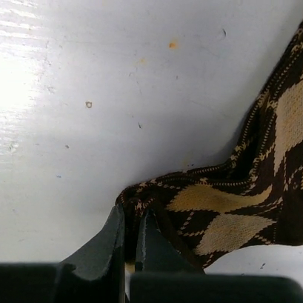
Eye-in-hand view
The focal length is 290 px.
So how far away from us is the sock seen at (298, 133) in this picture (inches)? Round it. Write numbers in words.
Six inches.
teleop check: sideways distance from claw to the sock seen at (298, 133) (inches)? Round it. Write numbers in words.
Three inches to the right.
